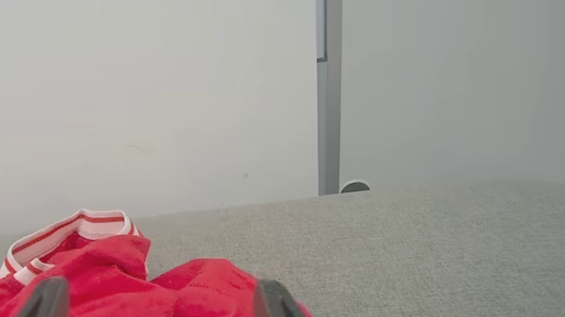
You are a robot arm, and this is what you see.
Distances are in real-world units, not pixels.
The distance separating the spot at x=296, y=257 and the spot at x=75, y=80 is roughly 41 centimeters.
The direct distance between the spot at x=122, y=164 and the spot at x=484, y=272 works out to 47 centimeters.
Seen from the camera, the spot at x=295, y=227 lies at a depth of 41 centimeters.
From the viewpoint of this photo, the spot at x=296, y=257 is 36 centimeters away.
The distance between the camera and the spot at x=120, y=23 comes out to 59 centimeters.
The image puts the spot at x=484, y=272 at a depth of 34 centimeters.
